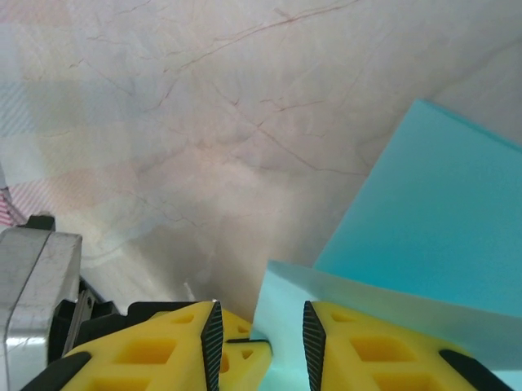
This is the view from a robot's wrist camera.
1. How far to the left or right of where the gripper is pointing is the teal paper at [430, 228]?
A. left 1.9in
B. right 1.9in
B. right 1.9in
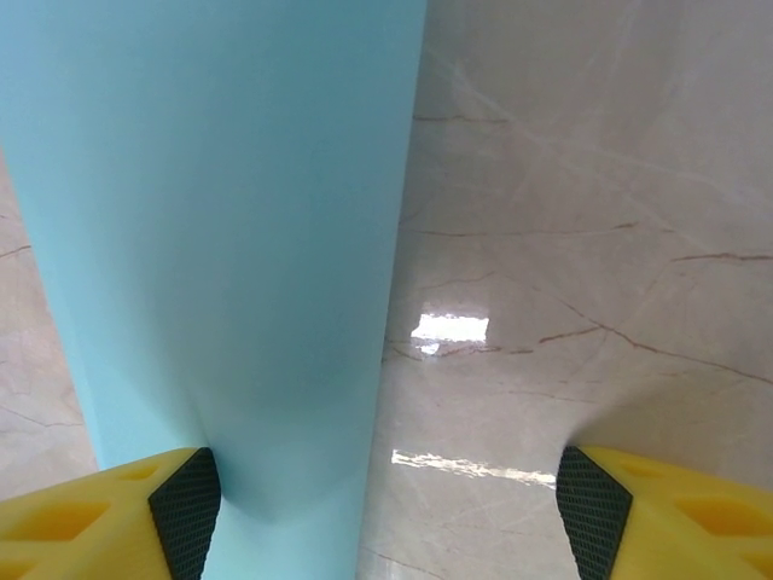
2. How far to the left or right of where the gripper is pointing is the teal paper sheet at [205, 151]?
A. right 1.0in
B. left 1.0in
B. left 1.0in
